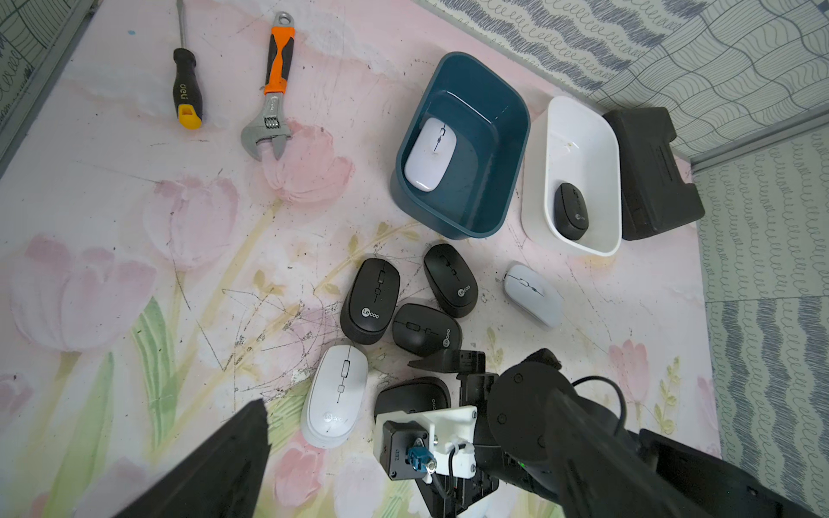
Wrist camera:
Must the jaws be moved left so they line up with the glossy white mouse at pixel column 528, row 288? Answer yes or no.
No
How far is the glossy white mouse at pixel column 528, row 288 from me, looking through this camera (inches)? Leave out the unit.
17.1
